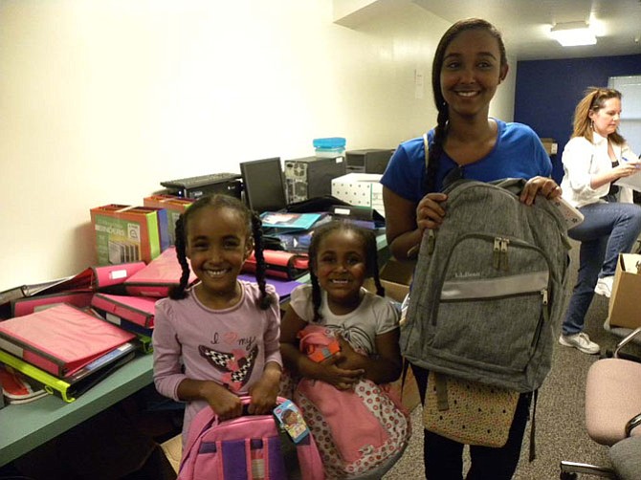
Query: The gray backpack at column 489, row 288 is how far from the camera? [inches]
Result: approx. 63.3 in
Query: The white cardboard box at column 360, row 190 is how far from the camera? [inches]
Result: approx. 116.7 in
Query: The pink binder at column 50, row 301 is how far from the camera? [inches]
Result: approx. 78.3 in
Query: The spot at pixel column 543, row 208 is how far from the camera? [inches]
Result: approx. 63.4 in
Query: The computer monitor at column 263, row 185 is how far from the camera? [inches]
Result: approx. 109.8 in
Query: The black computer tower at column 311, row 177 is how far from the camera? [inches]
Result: approx. 117.1 in
